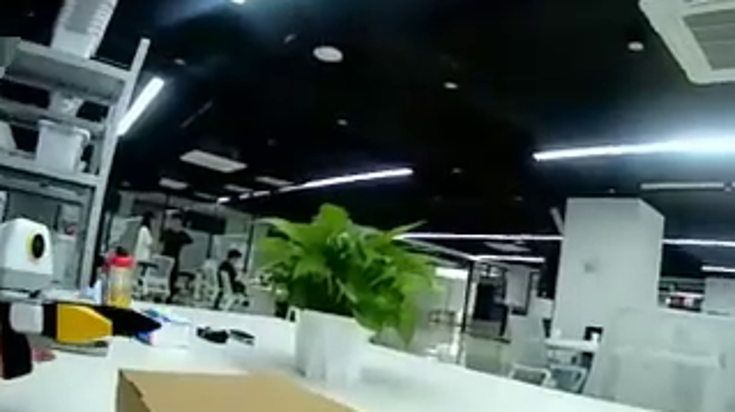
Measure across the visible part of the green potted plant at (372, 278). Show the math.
True size ~ 27.4 cm
Endpoints: (291, 307), (426, 259)
Size in pixels = sqrt((426 - 291)**2 + (307 - 259)**2) = 143 px
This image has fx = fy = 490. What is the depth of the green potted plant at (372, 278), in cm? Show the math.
Depth = focal length * true size / size in pixels = 490 * 27.4 / 143 = 93.9 cm
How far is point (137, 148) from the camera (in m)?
5.067
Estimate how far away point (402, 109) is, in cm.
412.4
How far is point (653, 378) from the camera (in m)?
1.143
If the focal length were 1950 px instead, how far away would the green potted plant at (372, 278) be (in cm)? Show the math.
Depth = focal length * true size / size in pixels = 1950 * 27.4 / 143 = 373.6 cm
